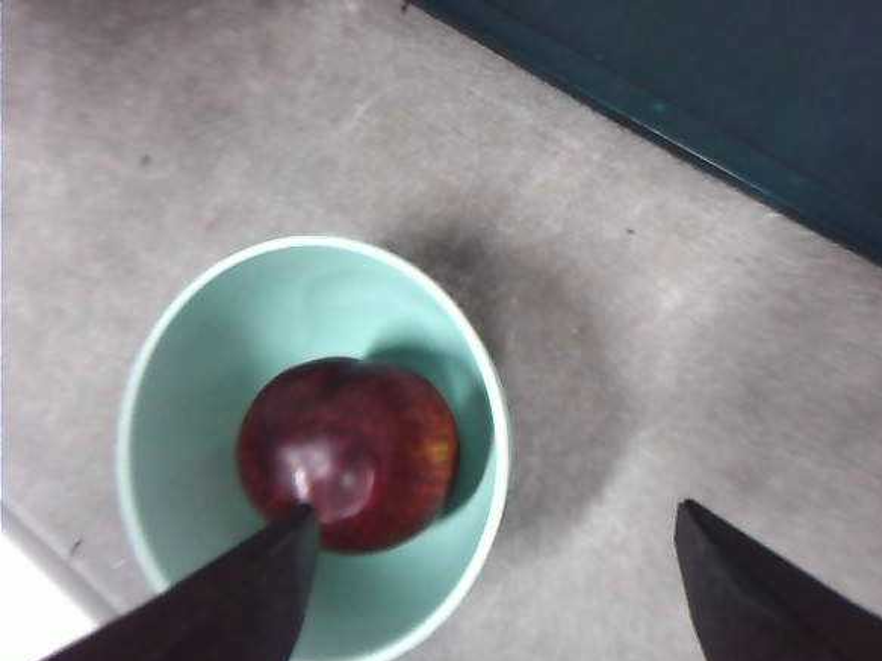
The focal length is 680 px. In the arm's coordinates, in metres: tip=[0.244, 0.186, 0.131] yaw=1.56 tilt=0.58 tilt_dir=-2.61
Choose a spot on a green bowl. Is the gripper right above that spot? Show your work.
Green bowl: at (291, 301)
Going straight down, the gripper lands at: (598, 487)
Error right in the picture ≈ -0.096 m
Error up in the picture ≈ 0.060 m
Picture right, in the arm's axes = (cos(yaw), sin(yaw)) = (cos(1.56), sin(1.56)) = (0.011, 1.000)
Picture up, in the arm's axes = (-sin(yaw), cos(yaw)) = (-1.000, 0.011)
Move = error right * picture right + error up * picture up = -0.096 * (0.011, 1.000) + 0.060 * (-1.000, 0.011) = (-0.061, -0.095) m
New position = tip + move = (0.244, 0.186) + (-0.061, -0.095) = (0.183, 0.091) m
Distance to move = sqrt((-0.061)^2 + (-0.095)^2) = 0.113 m
Lined up (within 0.02 m)? 0.113 >= 0.02, so no
